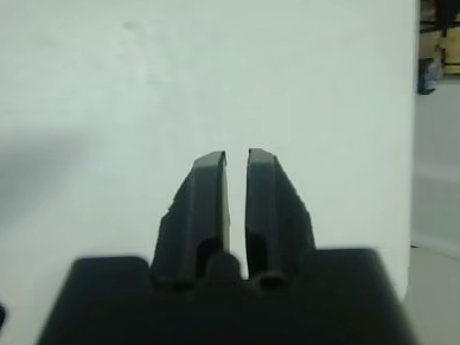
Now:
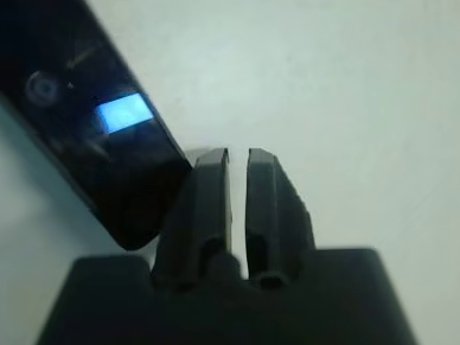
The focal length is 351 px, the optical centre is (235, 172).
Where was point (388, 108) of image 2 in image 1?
[122, 211]
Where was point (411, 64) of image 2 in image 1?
[147, 164]
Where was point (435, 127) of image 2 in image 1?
hidden
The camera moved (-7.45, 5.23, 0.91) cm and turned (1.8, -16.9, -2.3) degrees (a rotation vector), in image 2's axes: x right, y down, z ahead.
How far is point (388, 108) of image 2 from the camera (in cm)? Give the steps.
Same point in image 1: (122, 211)
Lens distortion: small
Corrected for the turn = (122, 211) rotated by (-1.8, 16.9, 2.3) degrees = (227, 218)
Shift in x = 227 - 388 = -161 px
Pixels from centre = 227 - 235 = -8 px
Depth = (focal length * move right - pixels from centre * move ahead) / shift = (351 * (-7.45) - (-8) * 0.91) / (-161) = (-2614.95 - (-7.28)) / (-161) = -2607.67 / (-161) = 16.2 cm
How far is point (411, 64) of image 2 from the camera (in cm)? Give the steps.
Same point in image 1: (147, 164)
Lens distortion: small
Corrected for the turn = (147, 164) rotated by (-1.8, 16.9, 2.3) degrees = (252, 174)
Shift in x = 252 - 411 = -159 px
Pixels from centre = 252 - 235 = 17 px
Depth = (focal length * move right - pixels from centre * move ahead) / shift = (351 * (-7.45) - 17 * 0.91) / (-159) = (-2614.95 - 15.47) / (-159) = -2630.42 / (-159) = 16.5 cm
